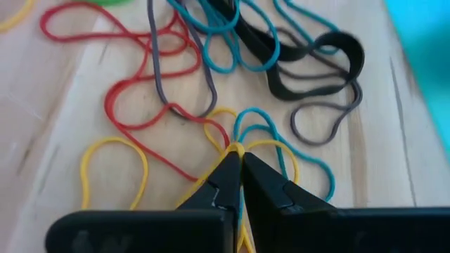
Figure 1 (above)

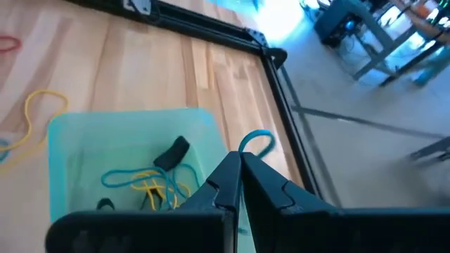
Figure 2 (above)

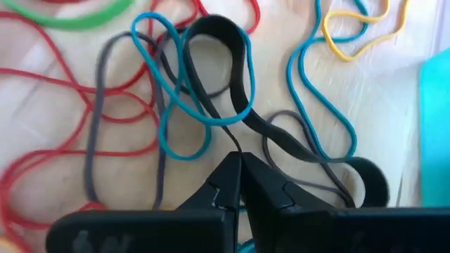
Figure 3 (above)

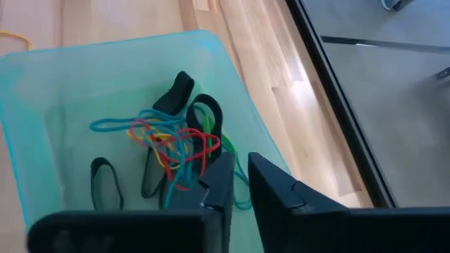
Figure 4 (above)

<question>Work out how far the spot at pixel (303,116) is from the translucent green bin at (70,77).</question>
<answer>around 28 centimeters</answer>
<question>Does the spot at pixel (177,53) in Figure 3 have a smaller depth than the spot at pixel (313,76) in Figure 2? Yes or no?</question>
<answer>yes</answer>
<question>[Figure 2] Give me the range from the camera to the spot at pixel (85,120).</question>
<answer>around 24 centimeters</answer>
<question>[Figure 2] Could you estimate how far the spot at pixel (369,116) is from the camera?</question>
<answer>around 253 centimeters</answer>
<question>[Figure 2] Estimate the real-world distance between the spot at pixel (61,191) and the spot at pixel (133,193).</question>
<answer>around 8 centimeters</answer>
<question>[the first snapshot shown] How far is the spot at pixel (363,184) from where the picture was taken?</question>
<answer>around 14 centimeters</answer>
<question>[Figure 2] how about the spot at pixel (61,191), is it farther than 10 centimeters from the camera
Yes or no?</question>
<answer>yes</answer>
